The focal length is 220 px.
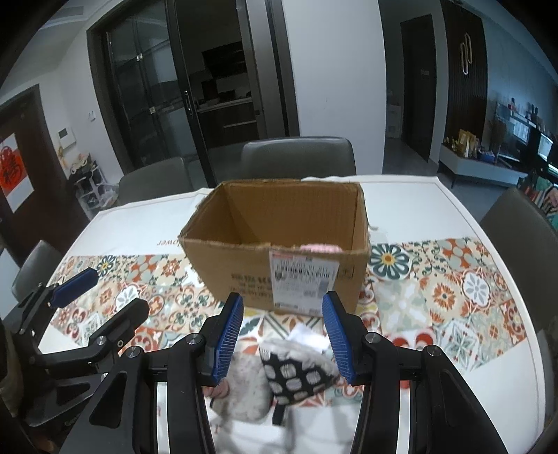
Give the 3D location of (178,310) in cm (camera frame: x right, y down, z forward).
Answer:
(-18.7, 12.6, 34.0)

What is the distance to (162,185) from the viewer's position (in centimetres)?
69.2

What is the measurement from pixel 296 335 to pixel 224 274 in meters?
0.13

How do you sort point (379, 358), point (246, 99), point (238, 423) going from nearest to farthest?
point (379, 358), point (238, 423), point (246, 99)

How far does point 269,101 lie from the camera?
125.7 cm

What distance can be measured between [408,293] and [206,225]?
342 mm

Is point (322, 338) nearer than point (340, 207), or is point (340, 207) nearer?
point (322, 338)

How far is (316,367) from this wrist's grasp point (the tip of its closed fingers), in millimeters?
138

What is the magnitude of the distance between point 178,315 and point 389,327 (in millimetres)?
348

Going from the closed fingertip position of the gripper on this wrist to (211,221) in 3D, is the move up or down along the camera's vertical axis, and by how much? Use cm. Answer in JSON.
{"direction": "up", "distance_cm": 6.6}

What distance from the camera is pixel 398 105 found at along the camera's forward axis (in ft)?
8.19

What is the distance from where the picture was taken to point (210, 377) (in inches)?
2.47

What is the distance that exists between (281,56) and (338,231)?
3.900 feet

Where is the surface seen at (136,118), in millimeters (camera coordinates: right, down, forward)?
(-1181, -990, 1230)

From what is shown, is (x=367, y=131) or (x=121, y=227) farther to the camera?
(x=367, y=131)

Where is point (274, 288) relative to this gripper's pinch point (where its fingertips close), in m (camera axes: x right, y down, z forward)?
(-0.010, 0.023, 0.135)

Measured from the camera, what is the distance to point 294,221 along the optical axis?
362mm

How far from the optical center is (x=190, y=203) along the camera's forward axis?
2.007ft

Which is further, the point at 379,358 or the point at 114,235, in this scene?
the point at 114,235

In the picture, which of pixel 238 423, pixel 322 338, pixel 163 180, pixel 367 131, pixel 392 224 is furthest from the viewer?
pixel 367 131

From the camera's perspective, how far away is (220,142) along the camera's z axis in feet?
10.04

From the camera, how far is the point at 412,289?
31.0 centimetres

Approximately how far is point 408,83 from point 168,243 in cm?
350.3

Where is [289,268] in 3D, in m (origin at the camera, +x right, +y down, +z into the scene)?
(0.008, 0.030, 0.229)

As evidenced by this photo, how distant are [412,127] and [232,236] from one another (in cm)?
326.9

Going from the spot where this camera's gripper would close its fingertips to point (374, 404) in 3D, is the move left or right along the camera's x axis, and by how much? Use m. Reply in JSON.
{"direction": "right", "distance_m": 0.026}

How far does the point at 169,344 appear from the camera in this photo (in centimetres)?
29.0
